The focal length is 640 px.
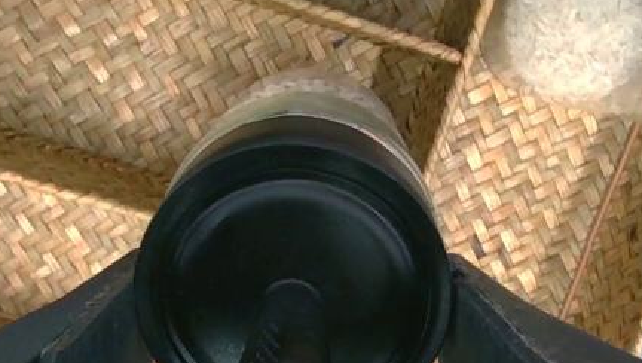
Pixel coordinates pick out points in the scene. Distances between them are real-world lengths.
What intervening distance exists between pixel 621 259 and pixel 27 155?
0.820ft

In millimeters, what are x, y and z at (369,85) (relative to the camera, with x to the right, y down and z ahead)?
(21, -42, 282)

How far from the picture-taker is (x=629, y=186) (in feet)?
0.936

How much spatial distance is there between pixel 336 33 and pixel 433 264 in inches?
7.00

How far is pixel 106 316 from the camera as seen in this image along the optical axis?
4.22 inches

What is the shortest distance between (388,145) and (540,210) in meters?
0.183

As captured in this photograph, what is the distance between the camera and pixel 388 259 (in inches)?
4.61

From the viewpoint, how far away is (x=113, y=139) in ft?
0.923

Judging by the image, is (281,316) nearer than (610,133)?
Yes

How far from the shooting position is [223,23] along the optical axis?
0.900ft

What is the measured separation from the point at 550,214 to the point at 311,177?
0.214 m

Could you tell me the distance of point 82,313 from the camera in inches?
4.05

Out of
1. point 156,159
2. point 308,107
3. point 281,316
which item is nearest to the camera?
point 281,316

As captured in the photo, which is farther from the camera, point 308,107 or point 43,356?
point 308,107

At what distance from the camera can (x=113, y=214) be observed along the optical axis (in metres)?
0.289

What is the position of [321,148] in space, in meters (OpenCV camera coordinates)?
(0.000, -0.006, 0.115)

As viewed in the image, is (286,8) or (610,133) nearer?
(286,8)

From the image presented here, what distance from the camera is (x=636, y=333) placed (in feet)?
0.818

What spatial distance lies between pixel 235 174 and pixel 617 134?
23.2 cm

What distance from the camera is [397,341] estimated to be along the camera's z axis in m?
0.122

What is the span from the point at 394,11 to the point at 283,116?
6.29 inches

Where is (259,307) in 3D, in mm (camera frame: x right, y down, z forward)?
(-11, 23, 119)

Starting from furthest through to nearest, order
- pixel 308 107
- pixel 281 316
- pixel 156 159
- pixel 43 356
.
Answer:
pixel 156 159 → pixel 308 107 → pixel 281 316 → pixel 43 356
